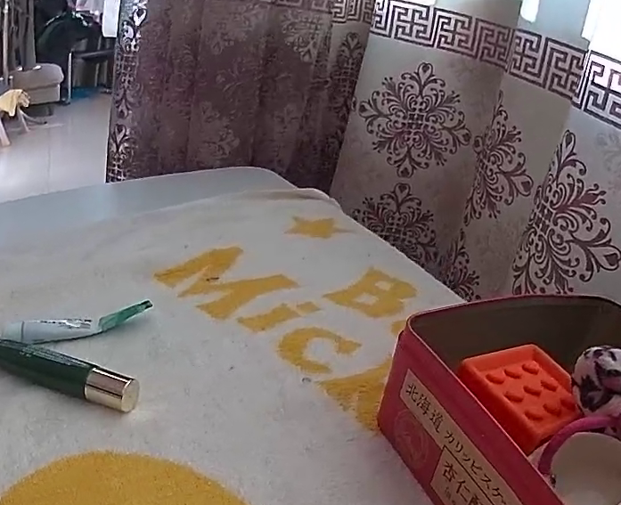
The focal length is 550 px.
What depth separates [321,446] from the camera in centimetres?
25.0

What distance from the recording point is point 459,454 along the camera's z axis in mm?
208

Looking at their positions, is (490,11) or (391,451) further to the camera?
(490,11)

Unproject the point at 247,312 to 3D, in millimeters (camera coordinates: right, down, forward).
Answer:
(-41, 39, 354)

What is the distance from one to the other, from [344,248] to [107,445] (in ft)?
0.90

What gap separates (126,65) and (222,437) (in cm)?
57.4

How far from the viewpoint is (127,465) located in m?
0.22

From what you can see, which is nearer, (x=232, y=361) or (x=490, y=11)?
(x=232, y=361)

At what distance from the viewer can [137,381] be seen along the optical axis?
0.26 metres

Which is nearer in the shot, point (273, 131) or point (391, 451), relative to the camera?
point (391, 451)

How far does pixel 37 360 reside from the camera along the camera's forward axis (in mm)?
264

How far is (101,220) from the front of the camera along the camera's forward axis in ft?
1.58

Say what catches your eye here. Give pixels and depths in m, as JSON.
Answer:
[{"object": "white tube", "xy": [70, 327], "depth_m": 0.309}, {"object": "red tin", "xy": [471, 494], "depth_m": 0.199}, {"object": "green tube", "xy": [48, 370], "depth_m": 0.260}]

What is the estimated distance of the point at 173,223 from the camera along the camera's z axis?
0.47 metres

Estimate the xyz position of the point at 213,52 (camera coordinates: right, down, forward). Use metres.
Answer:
(-0.108, -0.239, 0.608)

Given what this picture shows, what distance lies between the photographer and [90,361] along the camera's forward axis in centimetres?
29.1

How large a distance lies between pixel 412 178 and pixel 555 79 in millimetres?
255

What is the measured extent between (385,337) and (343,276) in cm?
8.2
